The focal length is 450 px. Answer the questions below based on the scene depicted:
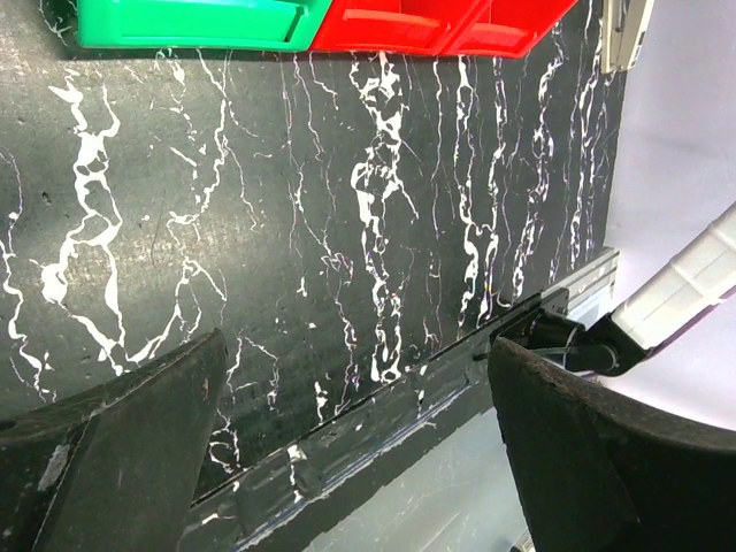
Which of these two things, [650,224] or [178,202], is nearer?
[178,202]

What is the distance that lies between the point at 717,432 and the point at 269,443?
1.106ft

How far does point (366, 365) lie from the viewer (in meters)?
0.414

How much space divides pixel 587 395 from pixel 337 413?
1.105ft

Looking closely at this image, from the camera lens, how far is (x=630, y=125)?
0.683 meters

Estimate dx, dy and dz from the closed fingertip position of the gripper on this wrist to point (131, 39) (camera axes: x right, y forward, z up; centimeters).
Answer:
(-10.1, 5.2, 12.7)

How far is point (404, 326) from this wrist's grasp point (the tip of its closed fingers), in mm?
294

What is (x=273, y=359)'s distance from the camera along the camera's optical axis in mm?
341

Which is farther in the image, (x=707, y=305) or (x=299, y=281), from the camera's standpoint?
(x=707, y=305)

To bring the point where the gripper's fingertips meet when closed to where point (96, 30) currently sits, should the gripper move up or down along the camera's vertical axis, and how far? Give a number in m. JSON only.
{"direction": "up", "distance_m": 0.125}

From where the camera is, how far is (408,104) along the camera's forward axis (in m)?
0.371

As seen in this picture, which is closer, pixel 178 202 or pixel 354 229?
pixel 178 202

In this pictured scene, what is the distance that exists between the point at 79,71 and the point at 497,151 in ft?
1.251

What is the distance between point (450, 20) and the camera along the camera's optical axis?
312 millimetres

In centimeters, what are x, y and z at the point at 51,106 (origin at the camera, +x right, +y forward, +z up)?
(-14.8, 21.4, 8.3)

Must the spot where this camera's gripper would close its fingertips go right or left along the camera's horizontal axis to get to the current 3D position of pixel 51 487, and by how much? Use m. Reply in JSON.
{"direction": "left", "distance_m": 0.044}

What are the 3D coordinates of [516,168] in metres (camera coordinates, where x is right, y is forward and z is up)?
(0.177, 0.506, 0.125)

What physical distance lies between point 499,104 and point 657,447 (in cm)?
45.4

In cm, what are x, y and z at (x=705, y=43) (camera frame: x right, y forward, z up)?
(46.7, 60.3, 31.9)

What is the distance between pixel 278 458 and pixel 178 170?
242 mm

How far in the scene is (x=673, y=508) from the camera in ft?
0.199

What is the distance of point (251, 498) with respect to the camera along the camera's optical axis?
1.189 feet

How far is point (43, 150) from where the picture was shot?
0.708 feet

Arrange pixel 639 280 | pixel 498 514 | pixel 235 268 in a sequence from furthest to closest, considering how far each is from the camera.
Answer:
pixel 639 280
pixel 498 514
pixel 235 268

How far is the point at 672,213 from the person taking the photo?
27.53 inches

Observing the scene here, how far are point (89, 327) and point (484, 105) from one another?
15.25 inches

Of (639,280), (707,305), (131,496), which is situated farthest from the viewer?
(639,280)
